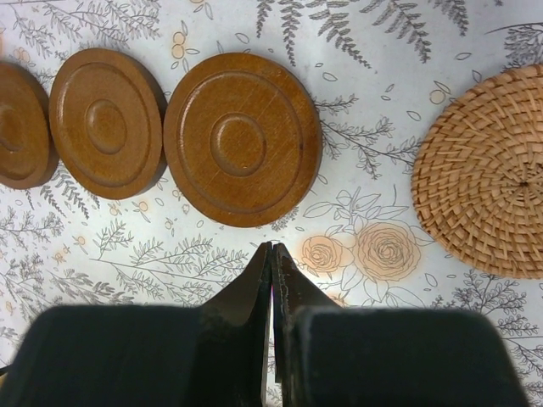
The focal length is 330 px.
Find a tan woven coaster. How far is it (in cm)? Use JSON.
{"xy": [478, 186], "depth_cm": 17.1}
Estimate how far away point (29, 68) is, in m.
0.271
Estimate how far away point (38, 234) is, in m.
0.324
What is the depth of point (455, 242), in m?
0.183
